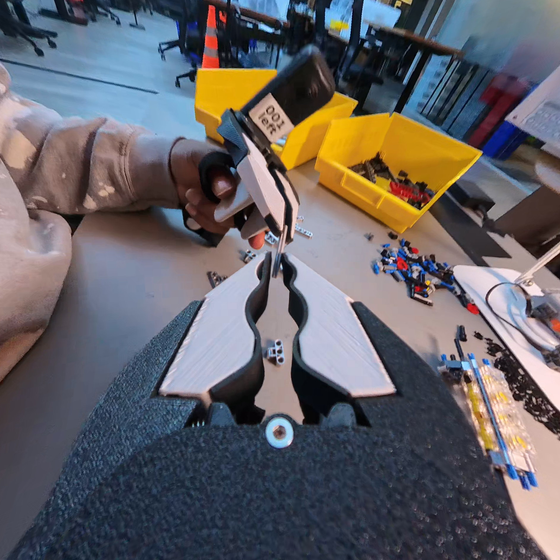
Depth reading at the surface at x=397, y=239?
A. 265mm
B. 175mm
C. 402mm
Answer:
C. 402mm
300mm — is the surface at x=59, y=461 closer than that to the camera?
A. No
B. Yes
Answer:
B. Yes
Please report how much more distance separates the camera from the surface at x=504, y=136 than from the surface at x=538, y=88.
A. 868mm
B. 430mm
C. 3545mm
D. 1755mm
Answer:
C. 3545mm
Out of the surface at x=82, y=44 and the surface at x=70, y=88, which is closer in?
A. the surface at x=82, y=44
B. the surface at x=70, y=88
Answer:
B. the surface at x=70, y=88
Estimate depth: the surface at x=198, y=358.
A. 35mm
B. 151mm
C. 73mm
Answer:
C. 73mm
